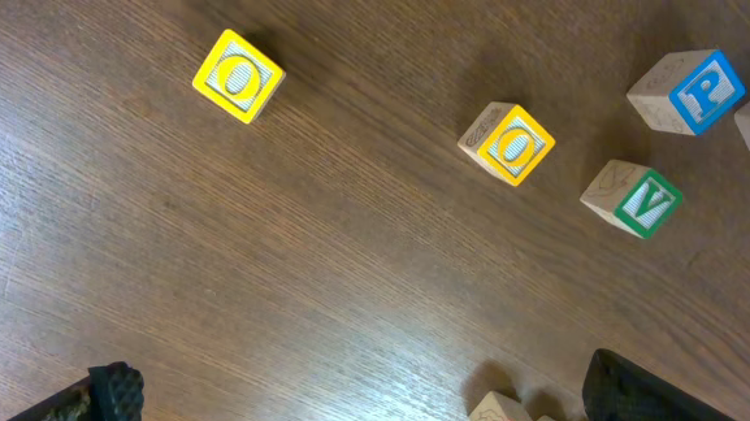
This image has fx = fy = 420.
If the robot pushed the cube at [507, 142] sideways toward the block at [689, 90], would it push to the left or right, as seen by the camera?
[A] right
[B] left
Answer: A
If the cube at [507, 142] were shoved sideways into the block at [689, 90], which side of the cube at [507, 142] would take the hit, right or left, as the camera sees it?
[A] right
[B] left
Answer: A
